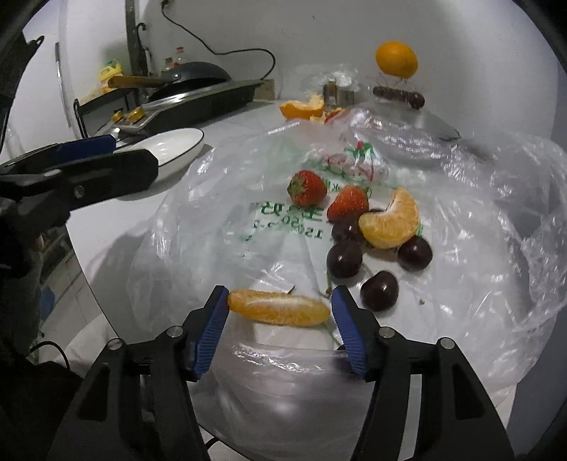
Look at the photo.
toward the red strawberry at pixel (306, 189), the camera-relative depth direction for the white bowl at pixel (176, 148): closer
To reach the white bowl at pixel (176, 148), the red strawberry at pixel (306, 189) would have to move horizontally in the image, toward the left.
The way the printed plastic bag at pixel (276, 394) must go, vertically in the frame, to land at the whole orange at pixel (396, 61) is up.
